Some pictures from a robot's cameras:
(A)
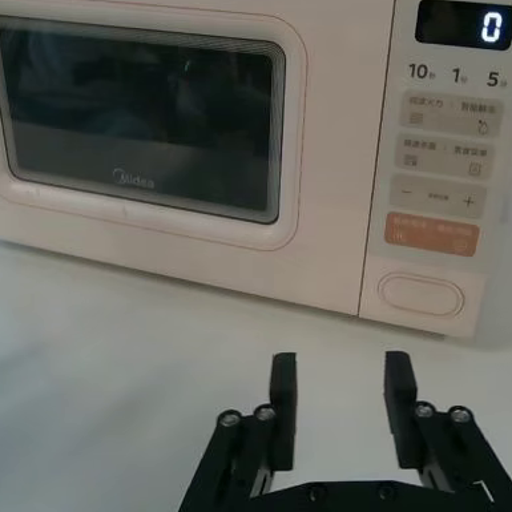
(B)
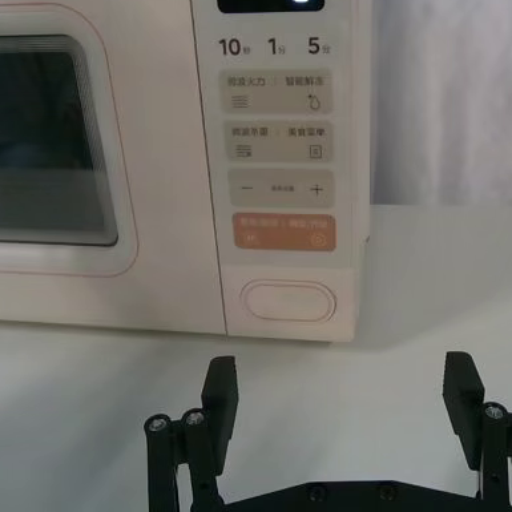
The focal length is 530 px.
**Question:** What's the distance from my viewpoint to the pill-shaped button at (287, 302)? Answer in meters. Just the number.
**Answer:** 0.315

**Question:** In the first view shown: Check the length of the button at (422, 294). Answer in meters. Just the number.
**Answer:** 0.058

